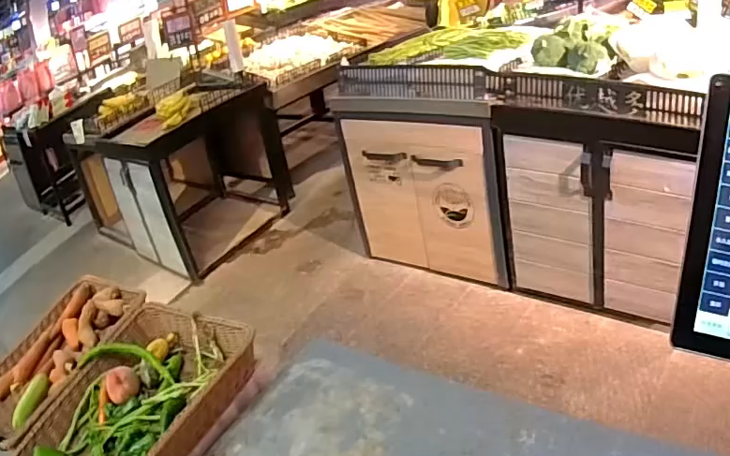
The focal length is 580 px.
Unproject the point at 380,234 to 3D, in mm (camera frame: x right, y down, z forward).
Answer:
(70, 28, 2528)

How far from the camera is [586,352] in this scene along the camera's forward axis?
1.806m

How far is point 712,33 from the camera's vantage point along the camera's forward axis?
175.8 cm

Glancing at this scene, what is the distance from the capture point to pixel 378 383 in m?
0.947

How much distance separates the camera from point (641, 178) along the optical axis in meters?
1.630

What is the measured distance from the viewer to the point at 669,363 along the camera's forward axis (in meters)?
1.629

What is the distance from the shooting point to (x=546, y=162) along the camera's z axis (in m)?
1.839

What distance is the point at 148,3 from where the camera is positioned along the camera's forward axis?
30.346ft

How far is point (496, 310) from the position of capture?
82.34 inches

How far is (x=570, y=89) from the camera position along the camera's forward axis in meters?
1.662
